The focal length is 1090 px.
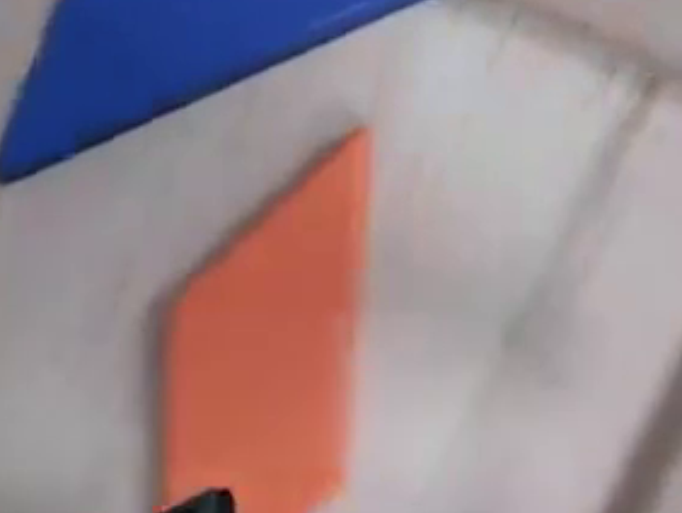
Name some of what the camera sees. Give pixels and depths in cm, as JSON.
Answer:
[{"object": "orange parallelogram", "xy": [269, 339], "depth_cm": 16.0}]

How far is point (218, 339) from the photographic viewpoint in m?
0.161

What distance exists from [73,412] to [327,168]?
0.055 meters

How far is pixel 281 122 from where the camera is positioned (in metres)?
0.161

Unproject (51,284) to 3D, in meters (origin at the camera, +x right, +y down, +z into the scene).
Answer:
(-0.045, 0.004, 0.166)

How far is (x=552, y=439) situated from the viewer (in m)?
0.161

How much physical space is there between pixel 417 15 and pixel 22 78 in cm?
5.9

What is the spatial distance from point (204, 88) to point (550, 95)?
0.049m

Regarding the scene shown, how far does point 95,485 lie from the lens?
0.552ft

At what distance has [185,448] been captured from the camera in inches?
6.38

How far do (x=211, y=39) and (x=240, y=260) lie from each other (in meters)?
0.032

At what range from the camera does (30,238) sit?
0.166 metres

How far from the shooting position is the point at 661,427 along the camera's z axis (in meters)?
0.158

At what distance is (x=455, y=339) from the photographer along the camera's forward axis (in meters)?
0.161

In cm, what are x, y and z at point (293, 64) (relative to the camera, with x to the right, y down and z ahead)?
(-0.7, -2.8, 16.0)
